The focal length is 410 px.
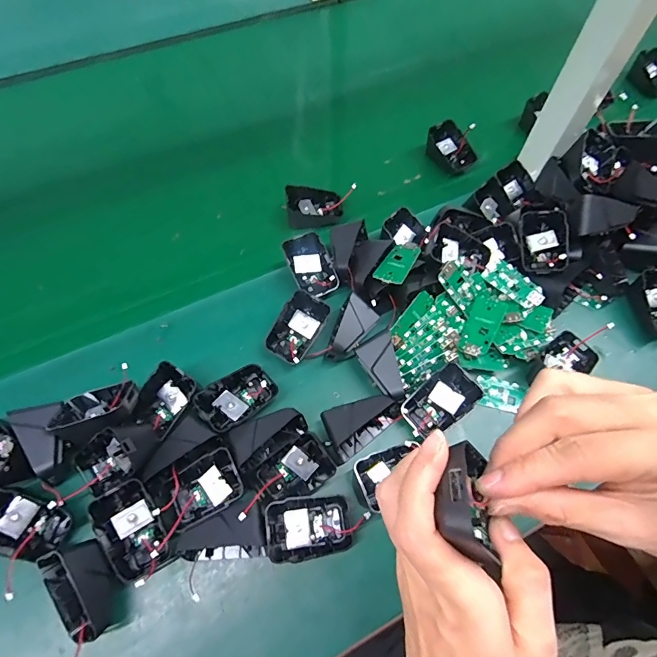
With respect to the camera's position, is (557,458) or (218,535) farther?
(218,535)

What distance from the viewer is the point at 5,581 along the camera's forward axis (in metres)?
0.320

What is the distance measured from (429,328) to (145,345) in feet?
0.959

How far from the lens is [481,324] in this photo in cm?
41.4

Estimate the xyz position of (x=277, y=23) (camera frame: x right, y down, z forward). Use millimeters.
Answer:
(-89, -543, 737)

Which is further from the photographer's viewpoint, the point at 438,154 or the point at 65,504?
the point at 438,154

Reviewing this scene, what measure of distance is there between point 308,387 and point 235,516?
0.443ft

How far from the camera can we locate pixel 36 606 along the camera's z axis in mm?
318

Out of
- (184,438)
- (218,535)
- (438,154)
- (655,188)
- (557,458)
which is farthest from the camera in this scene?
(438,154)

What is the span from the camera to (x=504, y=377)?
0.413 metres

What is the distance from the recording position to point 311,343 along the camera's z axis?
0.420 meters

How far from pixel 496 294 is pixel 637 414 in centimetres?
27.5

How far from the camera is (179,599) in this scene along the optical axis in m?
0.330

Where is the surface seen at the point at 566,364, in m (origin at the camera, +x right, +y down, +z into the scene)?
(0.240, 0.037, 0.408)

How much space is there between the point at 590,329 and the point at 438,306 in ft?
0.598

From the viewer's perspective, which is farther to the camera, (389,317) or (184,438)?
(389,317)

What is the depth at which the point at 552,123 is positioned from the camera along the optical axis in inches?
17.96

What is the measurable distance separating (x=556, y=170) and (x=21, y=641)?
2.166ft

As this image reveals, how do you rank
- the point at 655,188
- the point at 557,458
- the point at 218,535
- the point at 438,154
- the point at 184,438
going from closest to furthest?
the point at 557,458 < the point at 218,535 < the point at 184,438 < the point at 655,188 < the point at 438,154

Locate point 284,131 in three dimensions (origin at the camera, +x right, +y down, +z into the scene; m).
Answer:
(-0.084, -0.380, 0.797)

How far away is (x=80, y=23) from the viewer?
0.776 metres

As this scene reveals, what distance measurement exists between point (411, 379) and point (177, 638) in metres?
0.282

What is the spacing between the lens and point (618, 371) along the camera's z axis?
0.427 m
